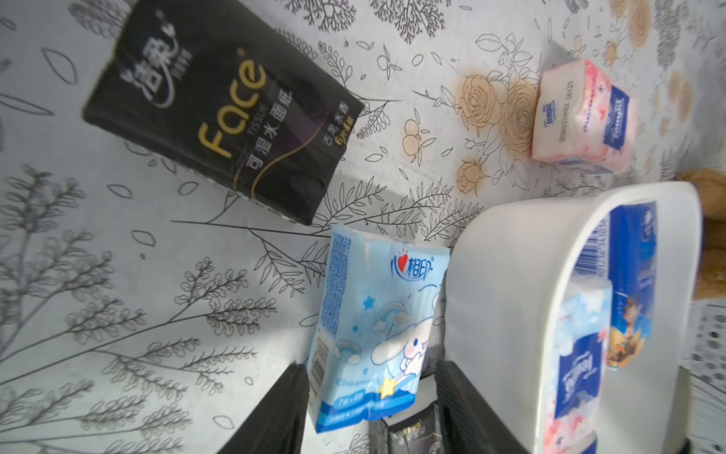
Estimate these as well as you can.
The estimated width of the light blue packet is 5 centimeters.
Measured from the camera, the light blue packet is 10 centimeters away.
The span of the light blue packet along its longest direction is 7 centimeters.
